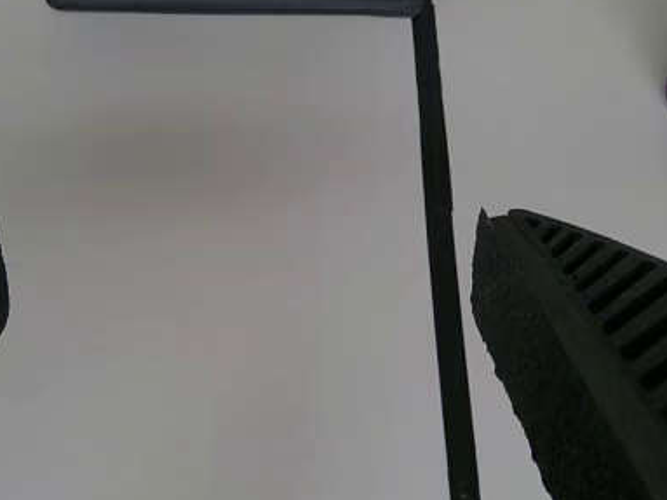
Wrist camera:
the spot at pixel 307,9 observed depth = 0.52m
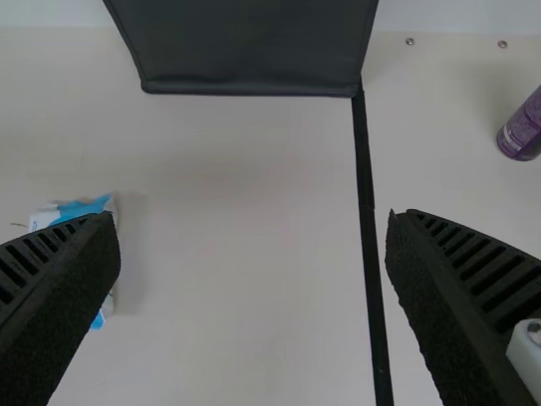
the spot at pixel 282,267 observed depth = 0.44m
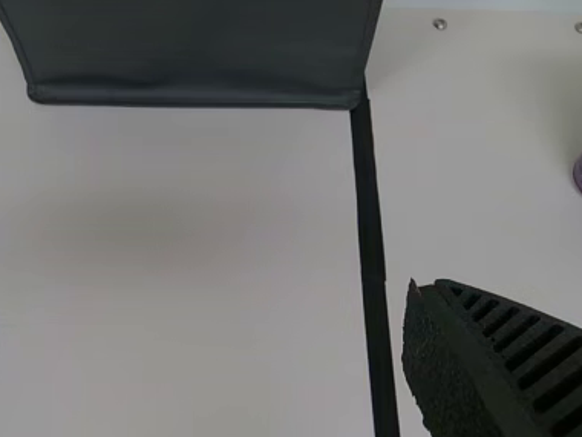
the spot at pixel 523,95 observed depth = 0.58m
